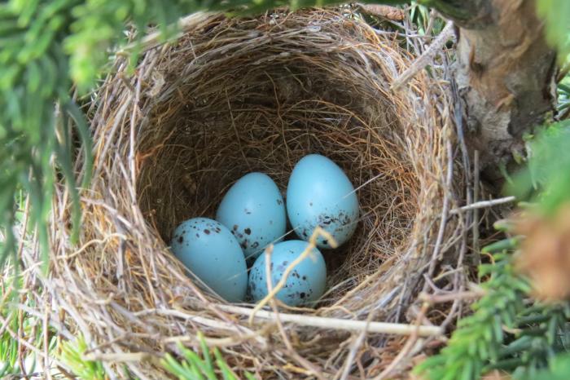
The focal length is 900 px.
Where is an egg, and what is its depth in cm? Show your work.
Pixel: (322, 200)
Endpoints: (305, 156), (339, 245)
Apparent size = √((339 − 305)² + (245 − 156)²) = 95 px
Actual size ≈ 2.9 cm
Distance = focal length × actual size ÷ apparent size = 900 × 2.9 ÷ 95 = 27.5 cm
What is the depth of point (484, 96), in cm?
21.2
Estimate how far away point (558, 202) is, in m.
0.137
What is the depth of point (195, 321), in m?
0.209
